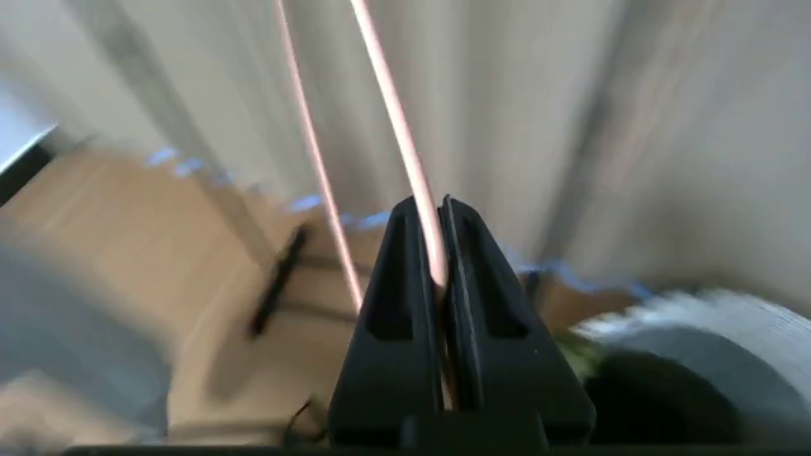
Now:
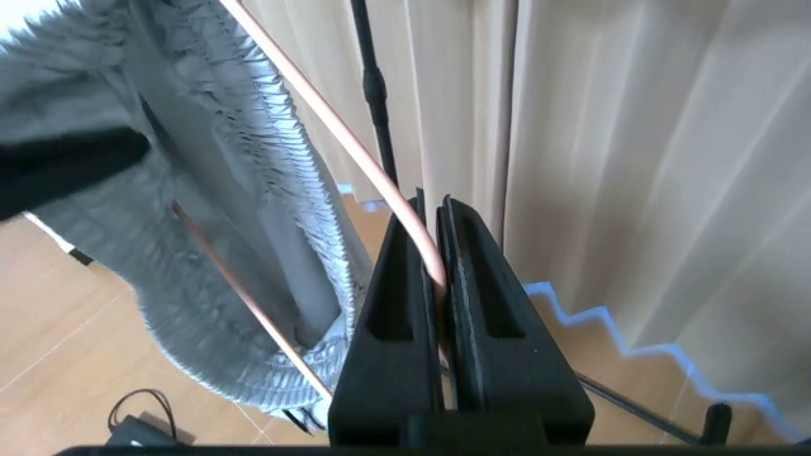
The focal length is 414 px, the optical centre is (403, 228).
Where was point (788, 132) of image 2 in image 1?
[461, 28]
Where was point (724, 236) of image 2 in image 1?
[467, 125]
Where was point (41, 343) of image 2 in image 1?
out of view
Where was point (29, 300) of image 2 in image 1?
out of view
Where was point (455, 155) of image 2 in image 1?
[259, 107]
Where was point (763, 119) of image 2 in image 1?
[440, 20]
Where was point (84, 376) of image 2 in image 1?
out of view
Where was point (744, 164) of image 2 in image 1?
[446, 60]
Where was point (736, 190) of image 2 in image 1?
[453, 83]
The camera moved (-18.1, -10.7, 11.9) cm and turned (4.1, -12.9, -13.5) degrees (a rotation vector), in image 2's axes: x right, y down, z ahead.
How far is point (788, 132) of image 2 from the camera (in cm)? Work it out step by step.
Same point in image 1: (461, 28)
Lens distortion: small
Without the rotation = (461, 28) rotated by (-4.1, 12.9, 13.5) degrees = (601, 81)
Shift in x = 601 - 788 = -187 px
Pixels from centre = 601 - 403 = 198 px
Depth = (focal length * move right - pixels from centre * move ahead) / shift = (414 * (-18.1) - 198 * 11.9) / (-187) = (-7493.4 - 2356.2) / (-187) = -9849.6 / (-187) = 52.7 cm
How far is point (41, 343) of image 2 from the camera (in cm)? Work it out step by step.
Same point in image 1: out of view, so can't triangulate
Estimated depth ~ 140.7 cm
